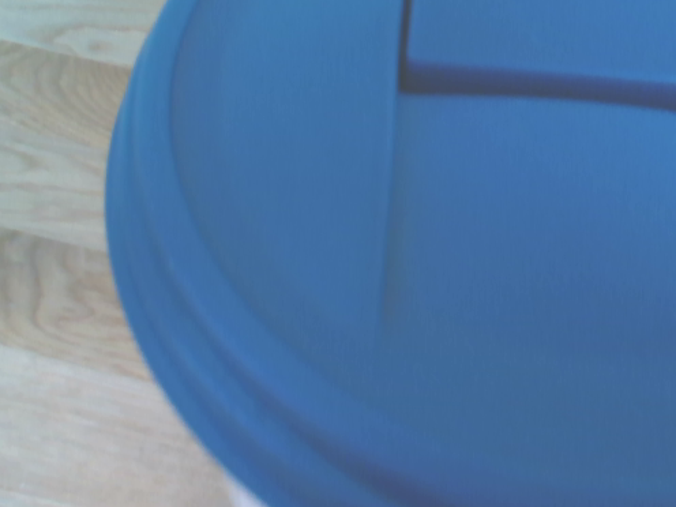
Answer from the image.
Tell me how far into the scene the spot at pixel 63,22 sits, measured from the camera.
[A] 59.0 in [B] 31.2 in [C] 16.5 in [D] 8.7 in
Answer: C
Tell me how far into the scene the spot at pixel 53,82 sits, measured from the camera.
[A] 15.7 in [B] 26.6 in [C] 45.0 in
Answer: A
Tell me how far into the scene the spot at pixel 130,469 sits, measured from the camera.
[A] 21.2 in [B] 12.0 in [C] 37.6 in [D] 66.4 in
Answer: B
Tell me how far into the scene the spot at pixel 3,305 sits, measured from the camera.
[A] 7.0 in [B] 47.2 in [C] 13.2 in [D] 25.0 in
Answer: C
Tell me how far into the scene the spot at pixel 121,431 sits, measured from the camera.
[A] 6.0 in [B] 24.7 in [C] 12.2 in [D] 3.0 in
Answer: C
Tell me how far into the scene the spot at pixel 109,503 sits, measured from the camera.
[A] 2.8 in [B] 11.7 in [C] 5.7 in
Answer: B
